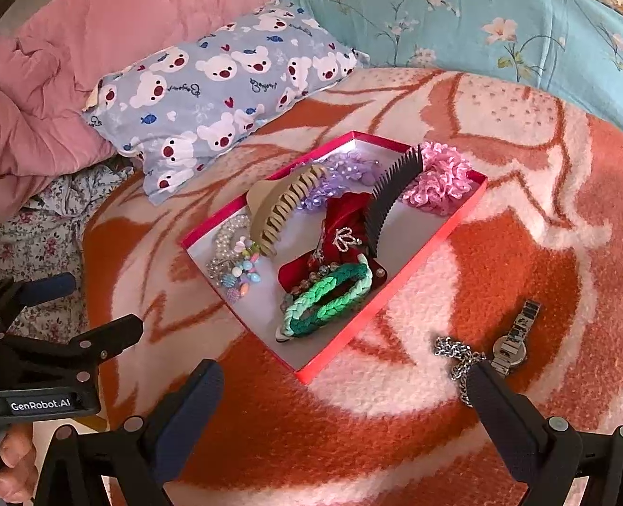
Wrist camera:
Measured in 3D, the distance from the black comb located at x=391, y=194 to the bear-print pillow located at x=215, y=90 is 37.2 cm.
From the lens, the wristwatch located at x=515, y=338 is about 18.8 cm away.
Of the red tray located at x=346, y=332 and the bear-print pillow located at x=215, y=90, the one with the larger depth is the bear-print pillow.
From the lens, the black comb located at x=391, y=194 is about 28.3 cm away.
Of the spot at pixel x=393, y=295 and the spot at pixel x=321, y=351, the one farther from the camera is the spot at pixel x=393, y=295.
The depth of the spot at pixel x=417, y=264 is 24.0 cm.
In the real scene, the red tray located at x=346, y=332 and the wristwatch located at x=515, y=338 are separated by 14.1 cm, point to point.
